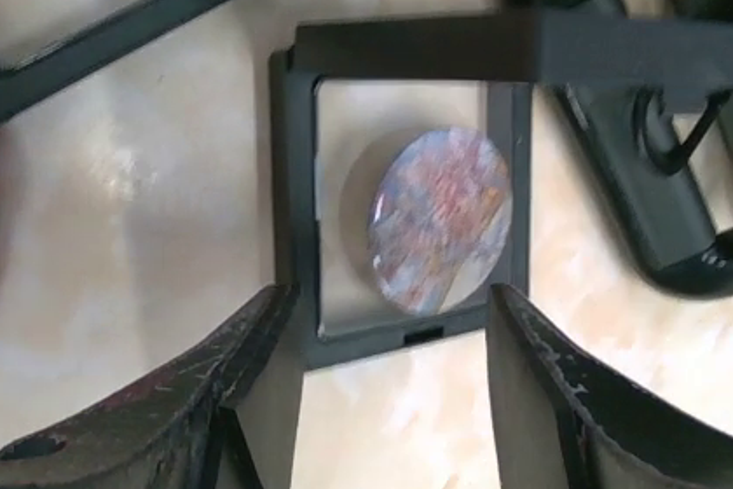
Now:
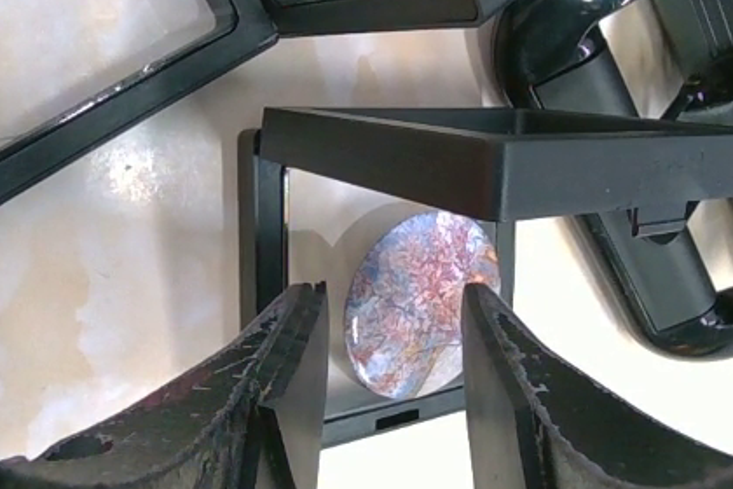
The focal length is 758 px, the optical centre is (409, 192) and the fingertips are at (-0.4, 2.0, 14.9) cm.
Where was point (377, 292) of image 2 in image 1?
[399, 207]
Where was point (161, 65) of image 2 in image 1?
out of view
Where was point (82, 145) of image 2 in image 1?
[123, 47]
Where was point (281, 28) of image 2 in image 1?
out of view
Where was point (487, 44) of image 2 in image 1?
out of view
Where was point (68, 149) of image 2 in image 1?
[108, 51]
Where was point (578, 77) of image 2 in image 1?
[587, 8]
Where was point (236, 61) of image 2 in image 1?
out of view
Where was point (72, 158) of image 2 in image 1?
[111, 59]
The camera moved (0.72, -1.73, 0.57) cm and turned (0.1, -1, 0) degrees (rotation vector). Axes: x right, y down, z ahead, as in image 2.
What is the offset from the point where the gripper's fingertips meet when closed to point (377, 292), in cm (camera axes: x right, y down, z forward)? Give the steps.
Same point in image 1: (399, 207)
Lens distortion: small
Without the rotation = (399, 207) rotated by (-0.1, 1, 0) degrees = (412, 208)
Disparity in y = 208 − 292 = -84 px
Pixels from centre = 208 − 192 = 16 px
Depth = (focal length × move down − pixels from centre × move ahead) / disparity = (758 × (-1.73) − 16 × 0.57) / (-84) = (-1311.34 − 9.12) / (-84) = -1320.46 / (-84) = 15.7 cm
Right of the camera = (x − centre x) × depth / focal length = (377 − 409) × 15.7 / 758 = -0.7 cm
Down from the camera = (y − centre y) × depth / focal length = (292 − 192) × 15.7 / 758 = 2.1 cm
From the fingertips = (right, down, depth) − fingertips = (-0.7, 2.1, 15.7) − (-0.4, 2.0, 14.9) = (-0.3, 0.1, 0.8) cm
If I closed now, would that point be between the fingertips? yes
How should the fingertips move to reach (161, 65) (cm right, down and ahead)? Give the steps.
Same point in image 1: out of view, so can't triangulate
Depth ≈ 13.7 cm
Right of the camera = (x − centre x) × depth / focal length = (161 − 409) × 13.7 / 758 = -4.5 cm
Down from the camera = (y − centre y) × depth / focal length = (65 − 192) × 13.7 / 758 = -2.3 cm
From the fingertips = (right, down, depth) − fingertips = (-4.5, -2.3, 13.7) − (-0.4, 2.0, 14.9) = (-4.1, -4.3, -1.2) cm
If I closed now, would that point be between the fingertips? no
